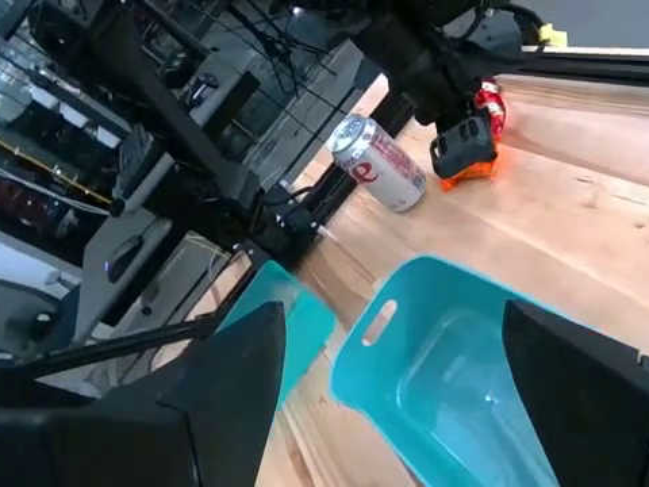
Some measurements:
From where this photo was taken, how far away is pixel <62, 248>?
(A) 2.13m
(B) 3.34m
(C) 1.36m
(B)
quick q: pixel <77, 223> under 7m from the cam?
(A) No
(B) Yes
(B)
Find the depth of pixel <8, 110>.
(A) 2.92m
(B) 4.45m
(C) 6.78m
(A)
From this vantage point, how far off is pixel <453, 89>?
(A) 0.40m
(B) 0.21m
(A)
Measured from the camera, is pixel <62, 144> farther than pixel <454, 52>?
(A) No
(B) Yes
(B)
